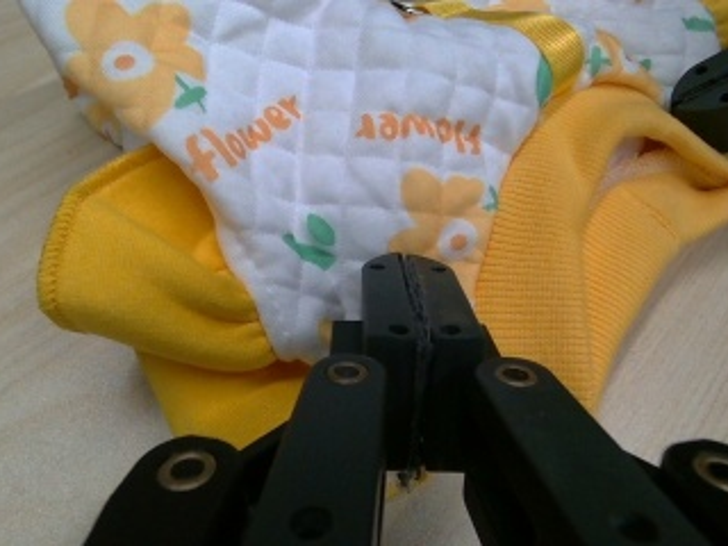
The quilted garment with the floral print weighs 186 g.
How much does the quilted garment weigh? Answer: The quilted garment weighs 186 g.
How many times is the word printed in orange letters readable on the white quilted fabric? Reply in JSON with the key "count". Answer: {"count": 2}
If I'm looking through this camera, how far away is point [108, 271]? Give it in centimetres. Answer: 8.4 centimeters
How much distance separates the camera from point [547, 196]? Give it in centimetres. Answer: 10.3 centimeters
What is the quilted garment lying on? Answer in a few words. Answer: A pale wood-grain surface
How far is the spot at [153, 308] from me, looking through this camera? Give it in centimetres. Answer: 9.0 centimeters
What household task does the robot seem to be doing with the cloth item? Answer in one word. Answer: Folding
